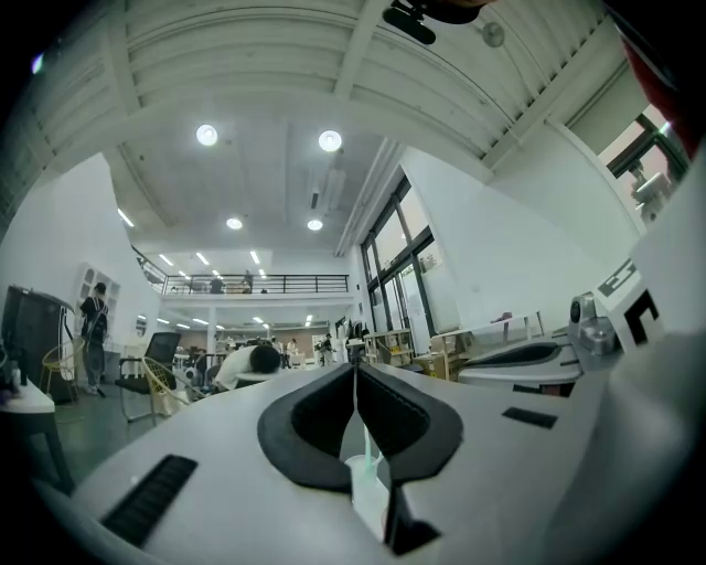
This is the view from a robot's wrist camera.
What's nearer the camera in this picture, the spot at pixel (424, 145) or the spot at pixel (237, 259)? -> the spot at pixel (424, 145)
What is the depth value of the spot at pixel (418, 268)? -> 3.46 meters
Estimate depth: the spot at pixel (322, 157). -> 3.68 meters
Is it the spot at pixel (339, 159) or the spot at pixel (464, 328) that's farther from the camera? -> the spot at pixel (339, 159)
